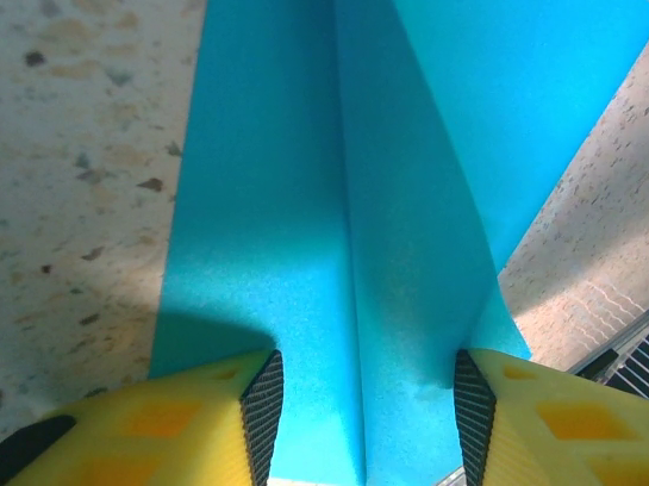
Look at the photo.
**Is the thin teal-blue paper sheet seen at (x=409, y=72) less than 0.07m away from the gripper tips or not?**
yes

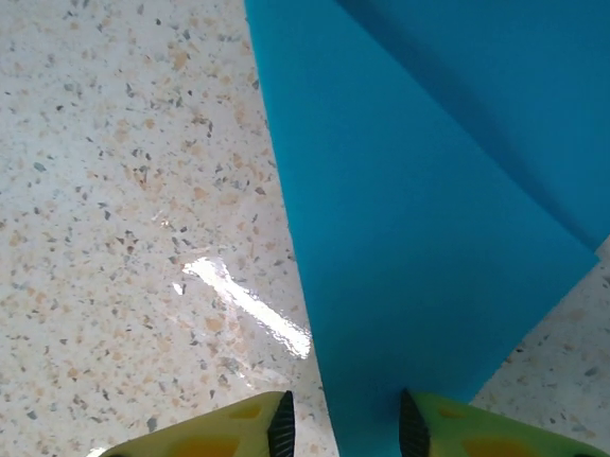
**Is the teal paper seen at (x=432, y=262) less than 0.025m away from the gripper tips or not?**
no

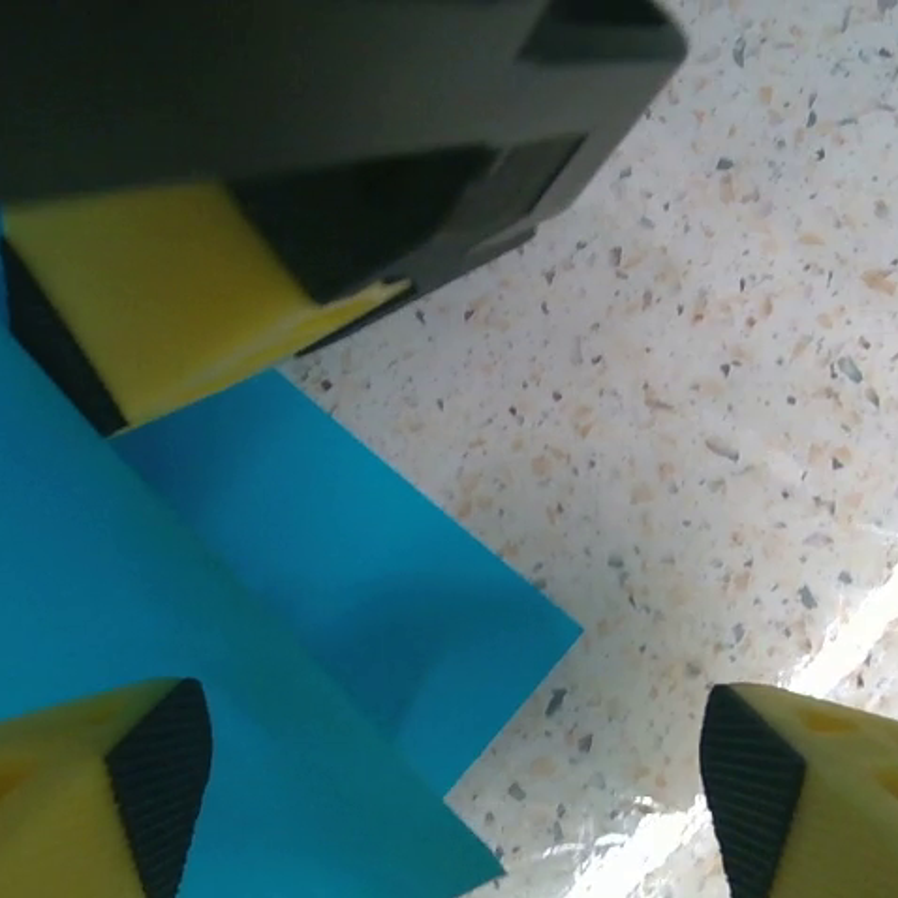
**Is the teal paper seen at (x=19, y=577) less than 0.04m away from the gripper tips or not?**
no

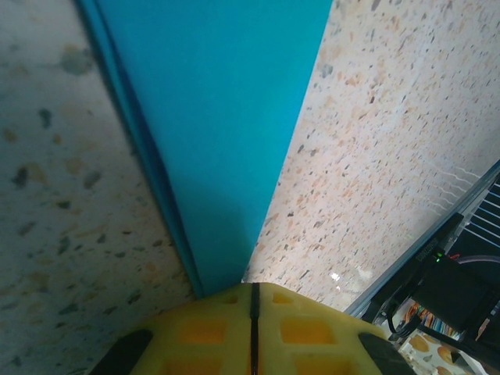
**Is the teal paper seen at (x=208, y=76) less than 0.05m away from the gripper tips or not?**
no

